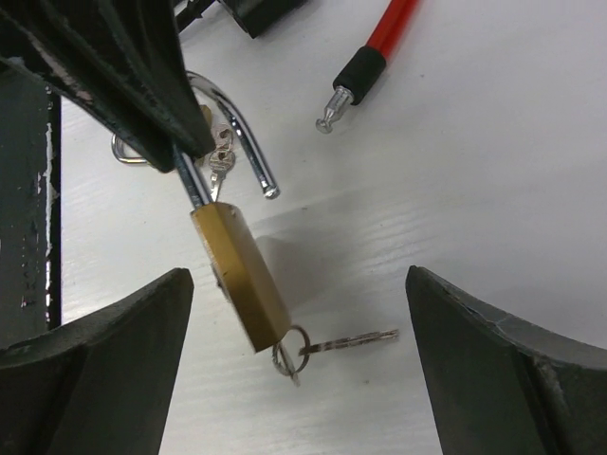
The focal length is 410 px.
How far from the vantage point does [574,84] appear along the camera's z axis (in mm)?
187

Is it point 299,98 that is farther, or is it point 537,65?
point 299,98

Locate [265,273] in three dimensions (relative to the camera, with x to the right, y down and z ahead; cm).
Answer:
(-1.3, 1.6, 14.3)

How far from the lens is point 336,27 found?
0.233 m

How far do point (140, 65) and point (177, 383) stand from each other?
5.89 inches

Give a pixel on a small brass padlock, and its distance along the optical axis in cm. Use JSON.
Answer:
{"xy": [241, 280], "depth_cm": 12.9}

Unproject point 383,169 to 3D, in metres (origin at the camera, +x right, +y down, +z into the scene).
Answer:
(0.039, -0.029, 0.201)

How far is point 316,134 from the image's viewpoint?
0.217 m

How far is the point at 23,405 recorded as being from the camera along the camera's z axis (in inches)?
2.36

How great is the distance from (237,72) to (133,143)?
0.131 m

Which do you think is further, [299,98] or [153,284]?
[299,98]

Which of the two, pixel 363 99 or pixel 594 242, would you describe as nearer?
pixel 594 242

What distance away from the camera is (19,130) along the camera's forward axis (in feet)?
0.924

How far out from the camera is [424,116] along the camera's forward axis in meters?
0.203

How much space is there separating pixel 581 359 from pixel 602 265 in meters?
0.123

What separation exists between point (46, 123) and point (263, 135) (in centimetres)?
16.2

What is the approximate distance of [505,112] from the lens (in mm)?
192

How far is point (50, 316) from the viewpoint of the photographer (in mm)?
232
